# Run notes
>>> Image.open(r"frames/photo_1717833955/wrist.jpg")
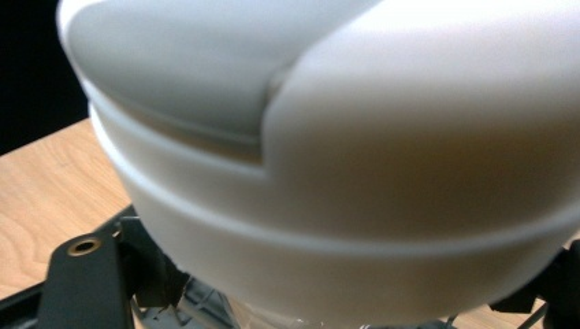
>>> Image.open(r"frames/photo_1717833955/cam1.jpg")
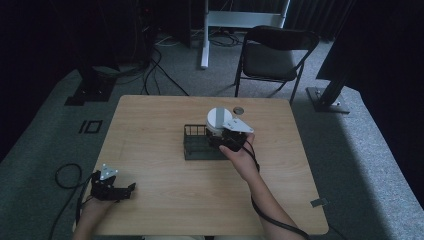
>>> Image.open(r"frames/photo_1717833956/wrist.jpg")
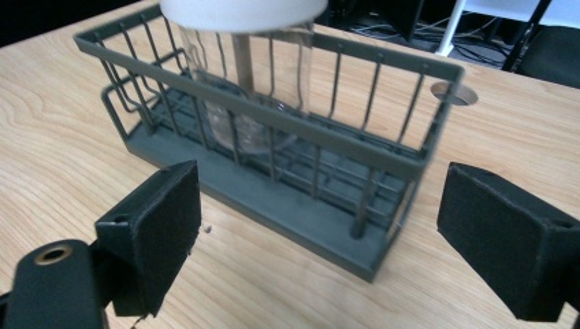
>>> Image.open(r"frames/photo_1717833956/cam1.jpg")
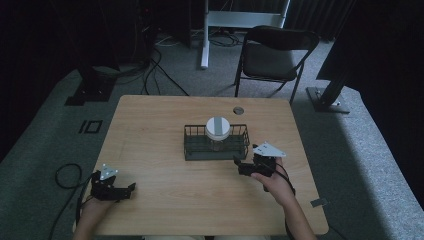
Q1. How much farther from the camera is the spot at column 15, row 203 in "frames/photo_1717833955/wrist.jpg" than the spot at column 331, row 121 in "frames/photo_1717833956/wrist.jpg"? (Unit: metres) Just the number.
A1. 0.043

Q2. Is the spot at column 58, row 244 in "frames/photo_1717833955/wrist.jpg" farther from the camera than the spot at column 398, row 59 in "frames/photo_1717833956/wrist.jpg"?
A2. Yep

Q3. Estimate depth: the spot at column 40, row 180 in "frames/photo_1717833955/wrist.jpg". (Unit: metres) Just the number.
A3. 0.338

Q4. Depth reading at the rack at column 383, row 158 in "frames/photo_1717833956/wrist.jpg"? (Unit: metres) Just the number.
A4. 0.123

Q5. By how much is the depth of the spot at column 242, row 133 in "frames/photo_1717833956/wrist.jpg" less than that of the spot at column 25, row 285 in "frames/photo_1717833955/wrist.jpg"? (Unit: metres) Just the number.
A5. 0.058

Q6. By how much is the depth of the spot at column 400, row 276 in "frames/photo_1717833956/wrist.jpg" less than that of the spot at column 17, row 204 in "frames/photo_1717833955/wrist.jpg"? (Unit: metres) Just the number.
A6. 0.118

